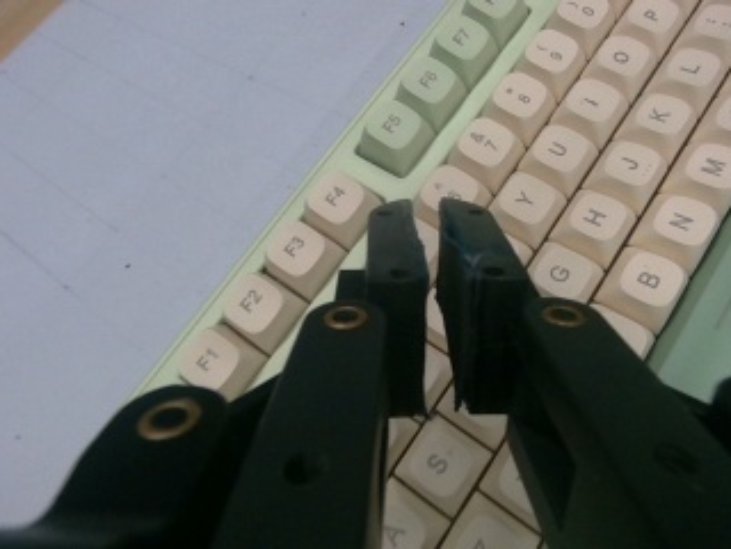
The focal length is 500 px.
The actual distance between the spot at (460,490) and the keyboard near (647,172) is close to 0.097 metres.
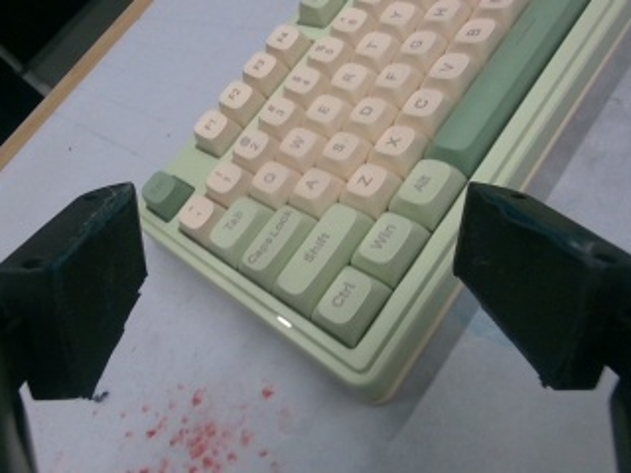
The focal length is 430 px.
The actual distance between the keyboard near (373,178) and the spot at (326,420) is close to 0.087 metres.
